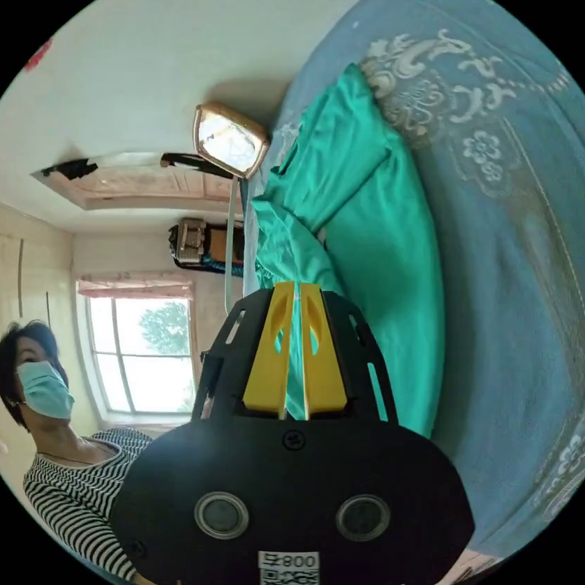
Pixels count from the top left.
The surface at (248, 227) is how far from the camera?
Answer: 0.92 metres
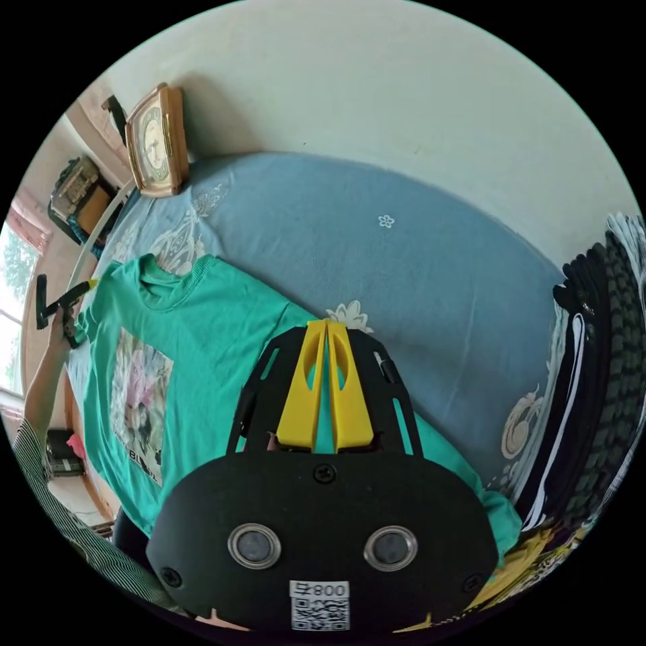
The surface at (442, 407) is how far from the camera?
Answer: 0.18 metres
